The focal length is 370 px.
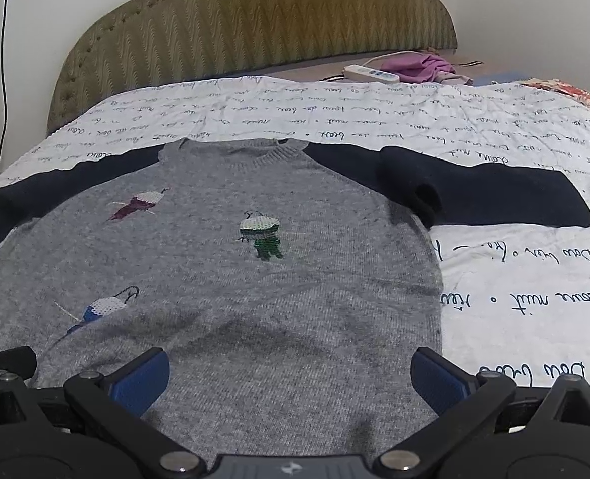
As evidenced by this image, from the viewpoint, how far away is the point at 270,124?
58.0 centimetres

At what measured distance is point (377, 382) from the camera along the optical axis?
0.194 meters

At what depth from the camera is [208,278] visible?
276 mm

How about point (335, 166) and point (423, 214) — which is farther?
point (335, 166)

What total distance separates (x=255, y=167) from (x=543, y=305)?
1.108ft

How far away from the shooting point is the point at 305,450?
0.163 meters

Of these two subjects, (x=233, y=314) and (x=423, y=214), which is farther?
(x=423, y=214)

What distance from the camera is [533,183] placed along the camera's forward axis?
1.198 feet

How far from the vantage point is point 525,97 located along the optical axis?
2.351ft

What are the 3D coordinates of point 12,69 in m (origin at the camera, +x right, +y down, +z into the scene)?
(-0.792, -0.500, 0.764)

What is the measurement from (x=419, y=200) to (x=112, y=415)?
0.299m

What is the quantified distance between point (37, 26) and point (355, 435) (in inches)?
47.27

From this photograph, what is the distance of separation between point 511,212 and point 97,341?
37.8 cm

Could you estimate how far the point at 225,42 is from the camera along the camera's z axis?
1.132 m

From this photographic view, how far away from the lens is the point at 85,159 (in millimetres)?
512

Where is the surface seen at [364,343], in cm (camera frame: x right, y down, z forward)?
(4.1, 6.0, 21.1)

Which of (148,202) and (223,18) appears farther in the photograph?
(223,18)

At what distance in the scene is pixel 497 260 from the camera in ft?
0.917

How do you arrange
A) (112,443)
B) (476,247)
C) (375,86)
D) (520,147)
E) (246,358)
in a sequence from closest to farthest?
(112,443) → (246,358) → (476,247) → (520,147) → (375,86)

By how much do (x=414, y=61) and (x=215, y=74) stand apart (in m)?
0.650

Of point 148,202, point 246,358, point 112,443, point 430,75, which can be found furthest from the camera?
point 430,75

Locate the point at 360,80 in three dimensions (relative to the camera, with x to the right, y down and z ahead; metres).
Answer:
(0.196, -0.479, 1.046)

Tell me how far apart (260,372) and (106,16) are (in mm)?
1123
